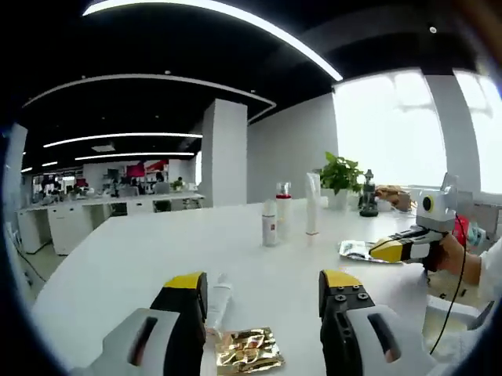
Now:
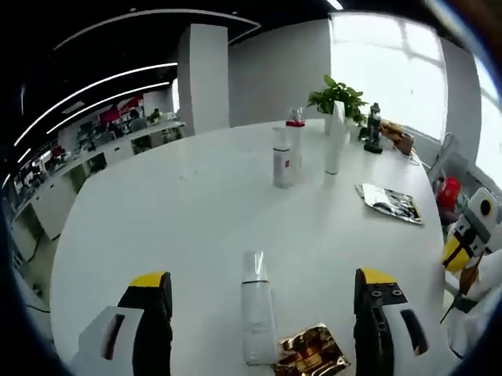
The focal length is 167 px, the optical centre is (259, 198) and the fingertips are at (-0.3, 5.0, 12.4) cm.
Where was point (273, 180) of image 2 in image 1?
[262, 241]
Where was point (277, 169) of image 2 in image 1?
[264, 232]
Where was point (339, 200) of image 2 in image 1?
[317, 254]
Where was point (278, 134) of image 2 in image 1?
[266, 202]
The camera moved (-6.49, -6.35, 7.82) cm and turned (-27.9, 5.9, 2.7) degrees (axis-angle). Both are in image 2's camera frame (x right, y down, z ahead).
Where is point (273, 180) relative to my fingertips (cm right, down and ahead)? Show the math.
Match in image 1: (262, 241)
Lens distortion: small
Without the rotation = (262, 241) rotated by (27.9, -5.9, -2.7) degrees = (245, 158)
Parallax in x = 245 − 273 = -28 px
Pixels from centre = 245 − 259 = -14 px
Depth = (focal length × move right − pixels from centre × move ahead) ÷ parallax = (167 × (-6.49) − (-14) × 7.82) ÷ (-28) = (-1083.83 − (-109.48)) ÷ (-28) = -974.35 ÷ (-28) = 34.8 cm
Right of the camera = (x − centre x) × depth ÷ focal length = (273 − 259) × 34.8 ÷ 167 = 2.9 cm
Down from the camera = (y − centre y) × depth ÷ focal length = (180 − 198) × 34.8 ÷ 167 = -3.8 cm
From the fingertips = (right, down, depth) − fingertips = (2.9, -3.8, 34.8) − (-0.3, 5.0, 12.4) = (3.2, -8.8, 22.4) cm
Between the fingers? no
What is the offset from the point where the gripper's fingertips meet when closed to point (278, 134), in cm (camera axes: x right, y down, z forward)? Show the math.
Match in image 1: (266, 202)
Lens distortion: small
Without the rotation = (266, 202) rotated by (27.9, -5.9, -2.7) degrees = (246, 115)
Parallax in x = 246 − 278 = -32 px
Pixels from centre = 246 − 259 = -13 px
Depth = (focal length × move right − pixels from centre × move ahead) ÷ parallax = (167 × (-6.49) − (-13) × 7.82) ÷ (-32) = (-1083.83 − (-101.66)) ÷ (-32) = -982.17 ÷ (-32) = 30.7 cm
Right of the camera ≈ 3.8 cm
Down from the camera ≈ -12.4 cm
From the fingertips = (right, down, depth) − fingertips = (3.8, -12.4, 30.7) − (-0.3, 5.0, 12.4) = (4.1, -17.4, 18.3) cm
Between the fingers? no
